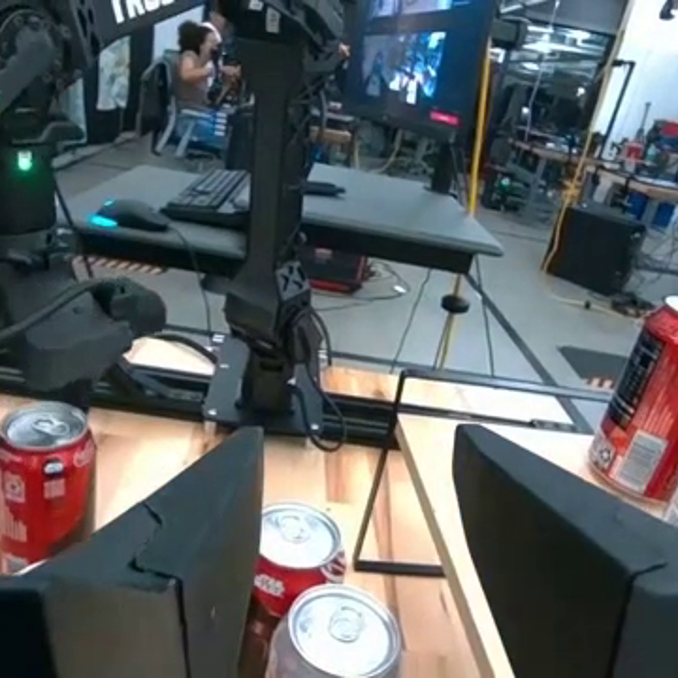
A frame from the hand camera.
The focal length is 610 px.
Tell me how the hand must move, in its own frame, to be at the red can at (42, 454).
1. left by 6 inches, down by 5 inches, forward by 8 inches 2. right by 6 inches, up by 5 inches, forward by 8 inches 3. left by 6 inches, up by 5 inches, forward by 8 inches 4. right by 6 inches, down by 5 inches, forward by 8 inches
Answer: 1.
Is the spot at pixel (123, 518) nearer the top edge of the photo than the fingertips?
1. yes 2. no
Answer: 2.
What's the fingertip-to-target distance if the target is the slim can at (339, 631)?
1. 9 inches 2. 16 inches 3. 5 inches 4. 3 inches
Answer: 1.
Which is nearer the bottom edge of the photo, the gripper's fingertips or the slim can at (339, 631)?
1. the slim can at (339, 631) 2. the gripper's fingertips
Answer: 1.
